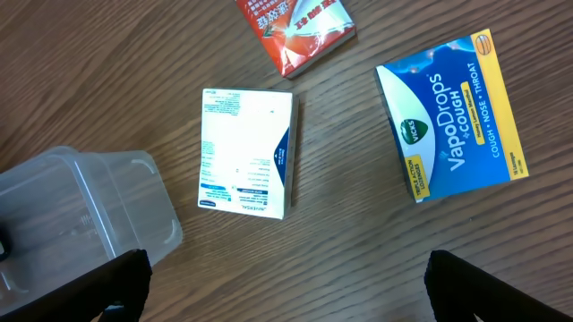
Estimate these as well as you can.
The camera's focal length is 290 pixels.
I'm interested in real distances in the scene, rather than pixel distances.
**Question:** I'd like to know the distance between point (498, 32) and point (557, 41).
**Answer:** 1.6 inches.

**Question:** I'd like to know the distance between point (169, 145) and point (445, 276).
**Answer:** 11.3 inches.

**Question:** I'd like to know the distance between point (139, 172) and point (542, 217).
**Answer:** 14.2 inches.

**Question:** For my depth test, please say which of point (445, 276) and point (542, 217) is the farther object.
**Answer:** Point (542, 217).

